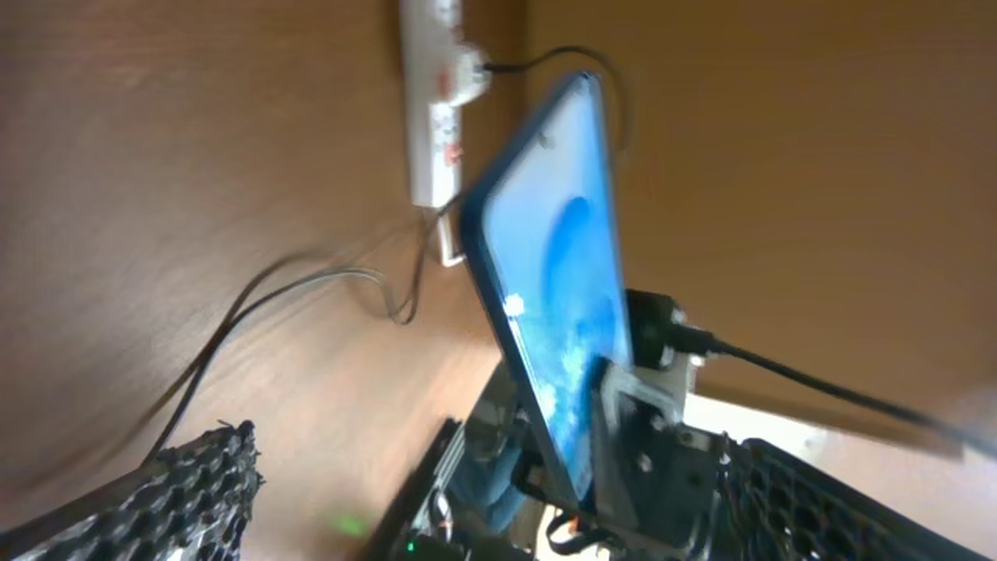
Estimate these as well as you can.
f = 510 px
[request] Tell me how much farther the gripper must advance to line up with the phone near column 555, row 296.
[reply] 65 millimeters forward.
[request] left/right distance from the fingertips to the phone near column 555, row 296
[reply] My estimate is 18 millimeters to the right.
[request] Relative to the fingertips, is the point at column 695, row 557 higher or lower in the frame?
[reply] In the frame, the point at column 695, row 557 appears lower than the fingertips.
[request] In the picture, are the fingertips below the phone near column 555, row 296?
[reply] Yes.
